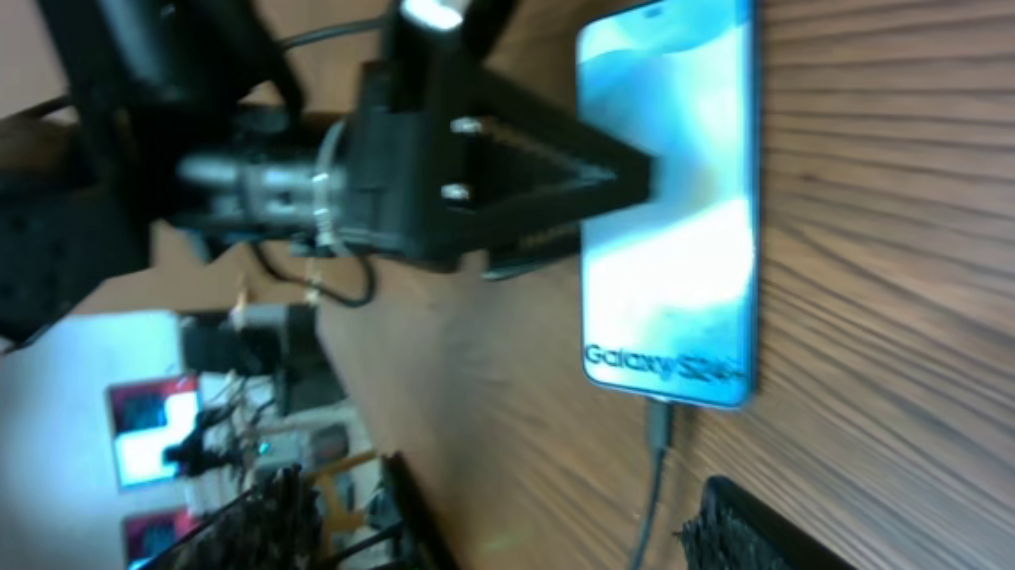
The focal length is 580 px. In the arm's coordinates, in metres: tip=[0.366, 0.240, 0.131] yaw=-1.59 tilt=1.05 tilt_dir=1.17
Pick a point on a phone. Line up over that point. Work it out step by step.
Phone: at (667, 54)
Where the gripper would land: (929, 387)
Offset right in the picture ≈ -0.094 m
Offset up in the picture ≈ 0.116 m
Picture right, in the arm's axes = (cos(yaw), sin(yaw)) = (cos(-1.59), sin(-1.59)) = (-0.019, -1.000)
Picture up, in the arm's axes = (-sin(yaw), cos(yaw)) = (1.000, -0.019)
Move = offset right × picture right + offset up × picture up = -0.094 × (-0.019, -1.000) + 0.116 × (1.000, -0.019) = (0.118, 0.092) m
Goal = tip + move = (0.366, 0.240) + (0.118, 0.092) = (0.484, 0.332) m
Length of the move = √(0.118² + 0.092²) = 0.150 m
Lined up already (within 0.02 m)? 0.150 ≥ 0.02, so no
